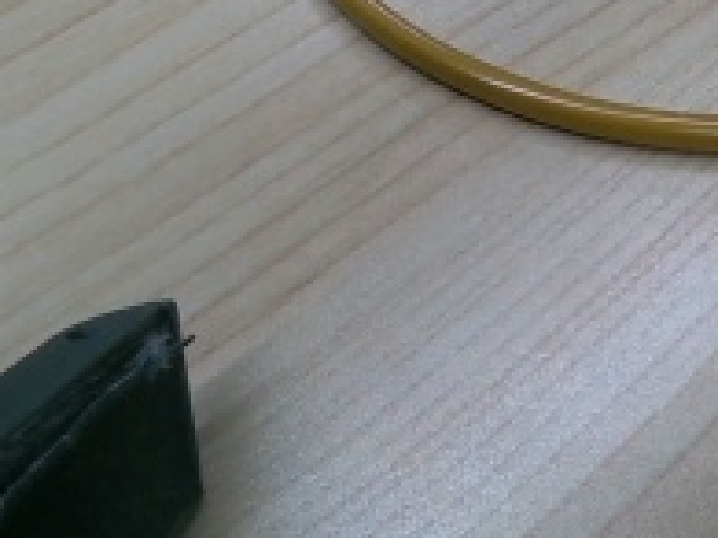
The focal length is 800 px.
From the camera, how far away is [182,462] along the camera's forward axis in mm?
86

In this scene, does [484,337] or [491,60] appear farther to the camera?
[491,60]

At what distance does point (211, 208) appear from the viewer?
4.81 inches

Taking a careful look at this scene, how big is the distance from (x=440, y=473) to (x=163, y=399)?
3.5 centimetres

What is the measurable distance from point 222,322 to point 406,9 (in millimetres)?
61

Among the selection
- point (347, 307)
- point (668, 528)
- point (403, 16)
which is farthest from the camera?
point (403, 16)

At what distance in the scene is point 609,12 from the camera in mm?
128

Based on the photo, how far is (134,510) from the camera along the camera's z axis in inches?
3.07

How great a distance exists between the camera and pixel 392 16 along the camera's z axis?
0.420 feet

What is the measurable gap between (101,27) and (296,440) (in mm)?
81

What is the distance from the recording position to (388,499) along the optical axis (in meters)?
0.098

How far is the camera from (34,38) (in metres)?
0.144

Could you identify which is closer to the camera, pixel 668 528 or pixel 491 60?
pixel 668 528

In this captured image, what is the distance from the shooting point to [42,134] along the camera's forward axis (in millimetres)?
134

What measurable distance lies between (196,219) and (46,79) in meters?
0.039

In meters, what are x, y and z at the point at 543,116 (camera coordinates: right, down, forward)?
(0.028, -0.023, 0.117)

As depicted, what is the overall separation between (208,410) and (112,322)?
0.095 ft

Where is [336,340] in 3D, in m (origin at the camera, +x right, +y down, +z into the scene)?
(-0.002, 0.010, 0.109)

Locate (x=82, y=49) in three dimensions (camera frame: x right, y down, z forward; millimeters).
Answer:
(-44, -36, 141)

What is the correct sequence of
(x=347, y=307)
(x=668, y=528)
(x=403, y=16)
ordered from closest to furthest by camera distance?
(x=668, y=528) < (x=347, y=307) < (x=403, y=16)

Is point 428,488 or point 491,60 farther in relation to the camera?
point 491,60

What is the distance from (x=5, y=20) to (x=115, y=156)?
3.8 cm

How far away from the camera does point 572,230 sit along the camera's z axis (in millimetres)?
110
